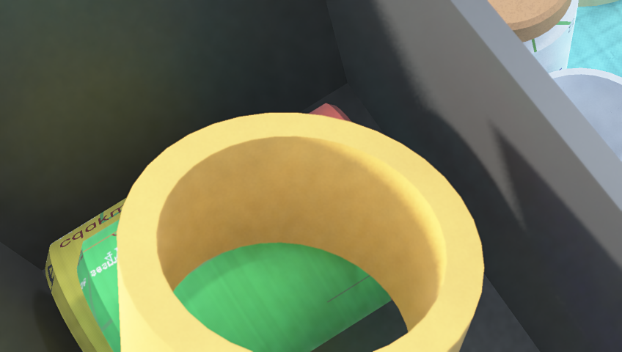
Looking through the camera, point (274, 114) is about 28.6 cm away.
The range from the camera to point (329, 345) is 45.9 cm.
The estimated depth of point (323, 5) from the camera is 43.8 cm.
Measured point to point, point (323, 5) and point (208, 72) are 6.0 cm apart.
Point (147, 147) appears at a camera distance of 45.6 cm.
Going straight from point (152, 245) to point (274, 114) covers 6.1 cm.
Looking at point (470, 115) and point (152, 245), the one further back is point (470, 115).
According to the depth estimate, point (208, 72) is 43.3 cm from the camera.
